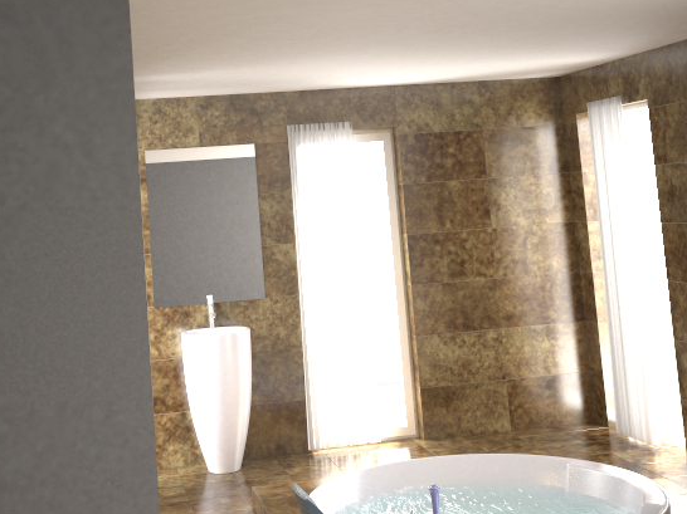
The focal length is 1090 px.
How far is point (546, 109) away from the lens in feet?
26.5

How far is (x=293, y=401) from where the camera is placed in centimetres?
772

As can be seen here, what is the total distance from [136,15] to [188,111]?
3.30 m

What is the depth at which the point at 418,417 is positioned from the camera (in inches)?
317

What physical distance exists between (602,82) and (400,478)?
301 centimetres

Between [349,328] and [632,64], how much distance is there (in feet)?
8.53

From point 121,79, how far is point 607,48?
3.83 m

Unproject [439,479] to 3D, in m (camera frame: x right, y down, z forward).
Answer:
(0.53, 1.23, 6.48)

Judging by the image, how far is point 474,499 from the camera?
612 centimetres

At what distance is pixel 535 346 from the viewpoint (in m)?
8.12

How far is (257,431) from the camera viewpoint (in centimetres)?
767

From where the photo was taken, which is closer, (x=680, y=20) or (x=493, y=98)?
(x=680, y=20)

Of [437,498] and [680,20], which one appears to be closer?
[437,498]

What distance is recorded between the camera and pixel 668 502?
5445mm

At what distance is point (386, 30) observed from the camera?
5141mm

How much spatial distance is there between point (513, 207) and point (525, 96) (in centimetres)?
82

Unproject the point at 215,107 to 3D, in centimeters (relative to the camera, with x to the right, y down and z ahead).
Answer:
(-89, -104, 752)

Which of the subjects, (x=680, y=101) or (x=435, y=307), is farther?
(x=435, y=307)

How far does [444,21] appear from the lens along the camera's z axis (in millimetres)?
5016

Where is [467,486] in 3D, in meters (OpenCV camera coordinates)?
(0.67, 1.24, 6.38)

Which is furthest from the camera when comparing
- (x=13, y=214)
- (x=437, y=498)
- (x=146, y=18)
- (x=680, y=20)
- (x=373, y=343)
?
(x=373, y=343)

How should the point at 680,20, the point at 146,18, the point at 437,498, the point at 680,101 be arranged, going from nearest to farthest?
the point at 146,18, the point at 437,498, the point at 680,20, the point at 680,101

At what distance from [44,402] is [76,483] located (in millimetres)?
280
